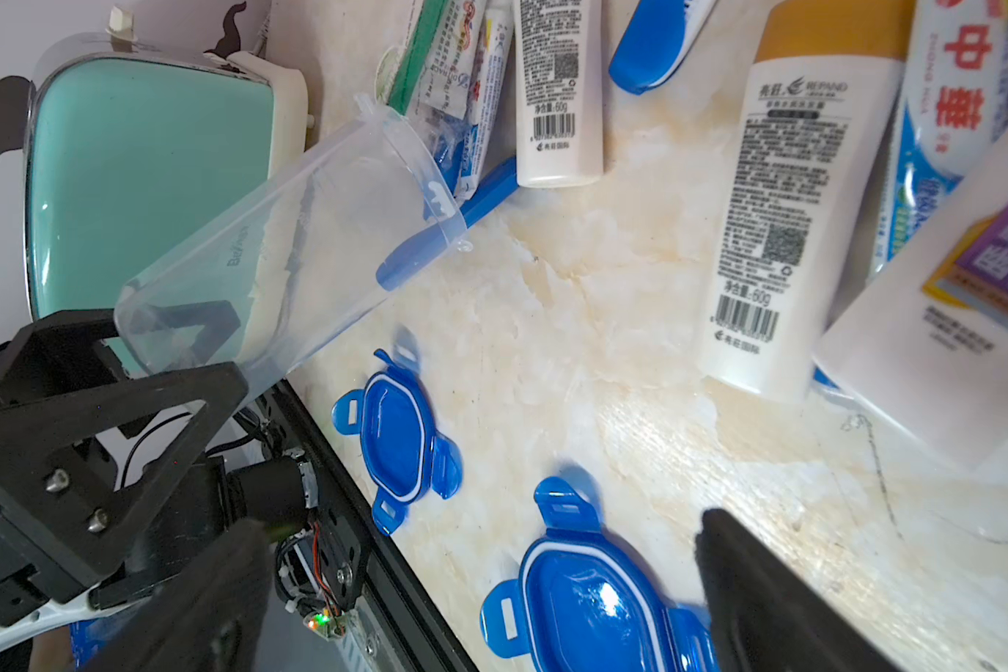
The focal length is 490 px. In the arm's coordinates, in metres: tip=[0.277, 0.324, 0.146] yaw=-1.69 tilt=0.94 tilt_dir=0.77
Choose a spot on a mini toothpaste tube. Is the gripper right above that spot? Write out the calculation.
Mini toothpaste tube: at (962, 61)
Spot straight below the gripper: (746, 426)
Gap right in the picture ≈ 0.064 m
Gap up in the picture ≈ 0.102 m
Picture right, in the arm's axes = (cos(yaw), sin(yaw)) = (cos(-1.69), sin(-1.69)) = (-0.119, -0.993)
Picture up, in the arm's axes = (-sin(yaw), cos(yaw)) = (0.993, -0.119)
Move = gap right × picture right + gap up × picture up = 0.064 × (-0.119, -0.993) + 0.102 × (0.993, -0.119) = (0.094, -0.076) m
Goal = tip + move = (0.277, 0.324) + (0.094, -0.076) = (0.371, 0.248) m
Distance to move = √(0.094² + (-0.076)²) = 0.121 m
Lined up (within 0.02 m)? 0.121 ≥ 0.02, so no
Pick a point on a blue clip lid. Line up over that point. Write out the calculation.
Blue clip lid: at (385, 413)
Spot straight below the gripper: (746, 426)
Gap right in the picture ≈ -0.251 m
Gap up in the picture ≈ -0.034 m (measured parallel to the ground, though from here the point appears above the landing spot)
Picture right, in the arm's axes = (cos(yaw), sin(yaw)) = (cos(-1.69), sin(-1.69)) = (-0.119, -0.993)
Picture up, in the arm's axes = (-sin(yaw), cos(yaw)) = (0.993, -0.119)
Move = gap right × picture right + gap up × picture up = -0.251 × (-0.119, -0.993) + (-0.034) × (0.993, -0.119) = (-0.004, 0.253) m
Goal = tip + move = (0.277, 0.324) + (-0.004, 0.253) = (0.273, 0.577) m
Distance to move = √((-0.004)² + 0.253²) = 0.253 m
Lined up before moving (within 0.02 m)? 0.253 ≥ 0.02, so no
